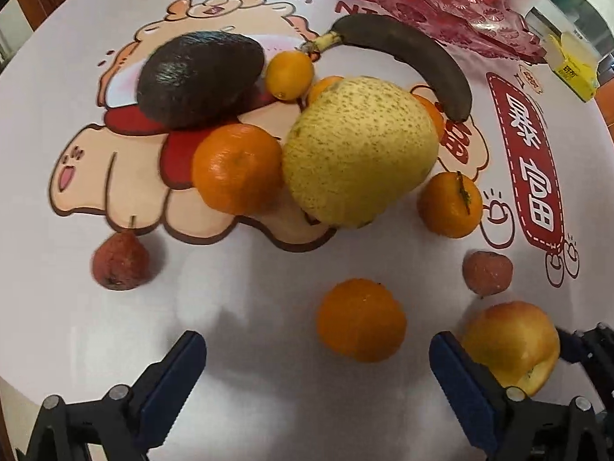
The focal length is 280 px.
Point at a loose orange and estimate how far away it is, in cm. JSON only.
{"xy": [360, 320], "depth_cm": 11.2}
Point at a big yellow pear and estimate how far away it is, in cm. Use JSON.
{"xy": [358, 148], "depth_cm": 9.3}
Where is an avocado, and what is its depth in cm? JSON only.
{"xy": [201, 78], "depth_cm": 11.2}
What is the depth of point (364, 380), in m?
0.143
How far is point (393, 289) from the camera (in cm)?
15.4
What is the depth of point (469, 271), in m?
0.155
